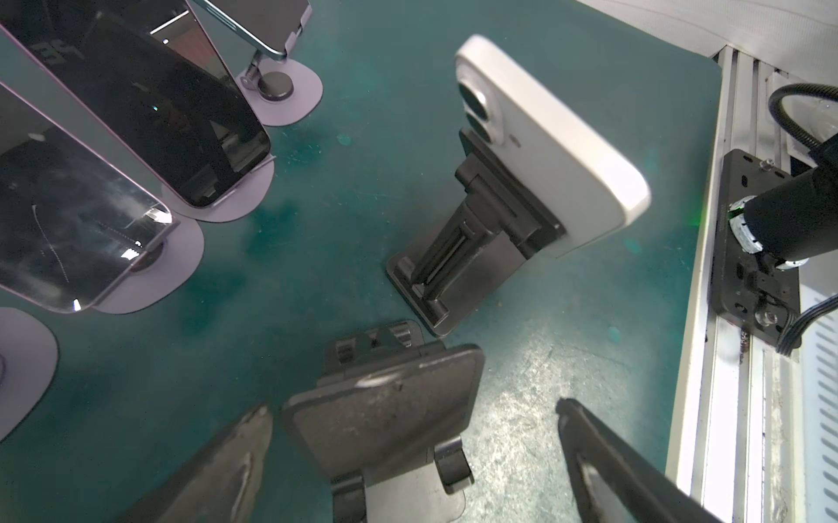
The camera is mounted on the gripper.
depth from camera, the black folding phone stand @ x=382, y=418 vs the round grey stand @ x=149, y=284: closer
Carrying the round grey stand @ x=149, y=284 to the black folding phone stand @ x=382, y=418 means a horizontal move to the right in the frame.
Toward the round grey stand @ x=149, y=284, the black folding phone stand @ x=382, y=418 must move in the image in this vertical direction: up.
